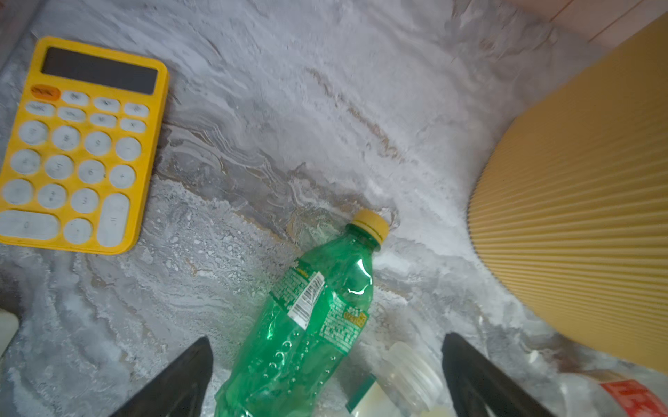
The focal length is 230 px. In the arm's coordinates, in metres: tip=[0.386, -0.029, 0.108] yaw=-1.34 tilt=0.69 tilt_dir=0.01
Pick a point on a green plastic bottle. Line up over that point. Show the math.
Green plastic bottle: at (309, 325)
Going straight down, the gripper lands at: (309, 319)
Error right in the image ≈ 0.001 m
Error up in the image ≈ -0.004 m
Image right, in the arm's axes = (cos(yaw), sin(yaw)) = (cos(-1.34), sin(-1.34)) = (0.229, -0.973)
Image up, in the arm's axes = (-sin(yaw), cos(yaw)) = (0.973, 0.229)
Move = error right × image right + error up × image up = 0.001 × (0.229, -0.973) + (-0.004) × (0.973, 0.229) = (-0.004, -0.002) m
Goal = tip + move = (0.386, -0.029) + (-0.004, -0.002) = (0.382, -0.031) m
Length of the move = √((-0.004)² + (-0.002)²) = 0.004 m
Lined up already (within 0.02 m)? 0.004 < 0.02, so yes
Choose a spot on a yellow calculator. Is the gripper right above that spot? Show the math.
Yellow calculator: at (75, 176)
Going straight down, the gripper lands at: (309, 319)
Error right in the image ≈ -0.161 m
Error up in the image ≈ 0.091 m
Image right, in the arm's axes = (cos(yaw), sin(yaw)) = (cos(-1.34), sin(-1.34)) = (0.229, -0.973)
Image up, in the arm's axes = (-sin(yaw), cos(yaw)) = (0.973, 0.229)
Move = error right × image right + error up × image up = -0.161 × (0.229, -0.973) + 0.091 × (0.973, 0.229) = (0.052, 0.177) m
Goal = tip + move = (0.386, -0.029) + (0.052, 0.177) = (0.438, 0.148) m
Length of the move = √(0.052² + 0.177²) = 0.184 m
Lined up (within 0.02 m)? 0.184 ≥ 0.02, so no
